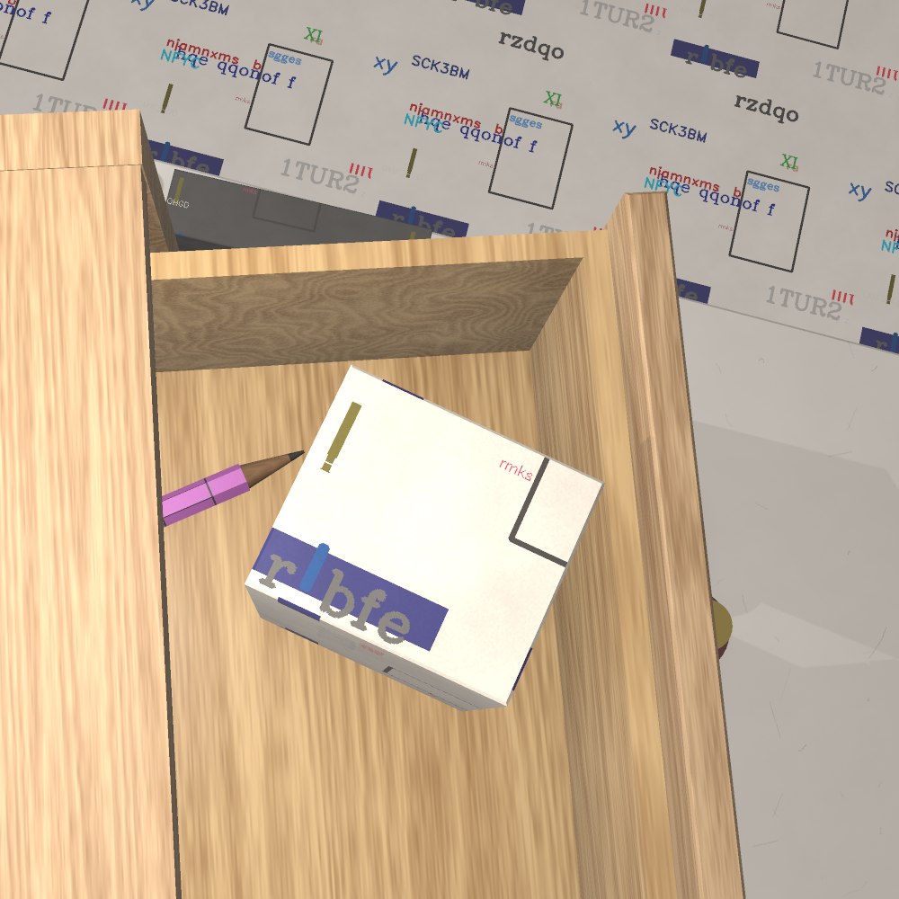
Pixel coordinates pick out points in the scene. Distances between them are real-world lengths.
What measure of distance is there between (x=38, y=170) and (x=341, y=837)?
0.817 ft

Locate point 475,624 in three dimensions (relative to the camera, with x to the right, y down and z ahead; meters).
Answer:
(0.007, 0.047, 0.403)

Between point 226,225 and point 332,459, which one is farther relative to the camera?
point 226,225

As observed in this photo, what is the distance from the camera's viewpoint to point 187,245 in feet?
3.38

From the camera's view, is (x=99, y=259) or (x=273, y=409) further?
(x=273, y=409)

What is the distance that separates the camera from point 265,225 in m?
1.02

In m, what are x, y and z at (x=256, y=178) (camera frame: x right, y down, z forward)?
(-0.252, -0.354, 1.969)

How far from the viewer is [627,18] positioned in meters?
2.06

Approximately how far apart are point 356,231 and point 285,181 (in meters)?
0.98

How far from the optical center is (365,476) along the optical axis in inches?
16.06

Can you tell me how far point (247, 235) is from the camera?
101.4cm

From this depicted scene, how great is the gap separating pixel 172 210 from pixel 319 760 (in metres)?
0.58

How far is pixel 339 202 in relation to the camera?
1973 millimetres

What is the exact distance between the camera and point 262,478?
52.6 cm

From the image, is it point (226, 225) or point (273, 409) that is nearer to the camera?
point (273, 409)

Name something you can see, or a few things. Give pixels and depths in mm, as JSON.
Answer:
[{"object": "box", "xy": [422, 544], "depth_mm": 406}]

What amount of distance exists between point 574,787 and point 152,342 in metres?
0.22

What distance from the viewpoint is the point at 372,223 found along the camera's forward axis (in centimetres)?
102.3
